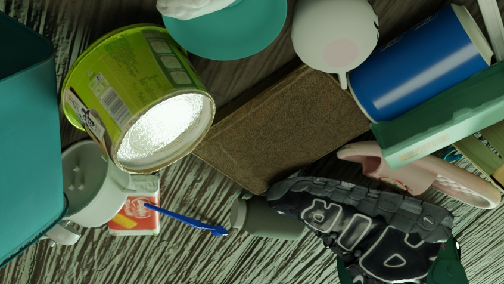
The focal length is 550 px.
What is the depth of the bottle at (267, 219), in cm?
82.2
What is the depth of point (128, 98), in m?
0.520
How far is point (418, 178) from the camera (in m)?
0.696
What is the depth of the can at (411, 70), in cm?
61.1
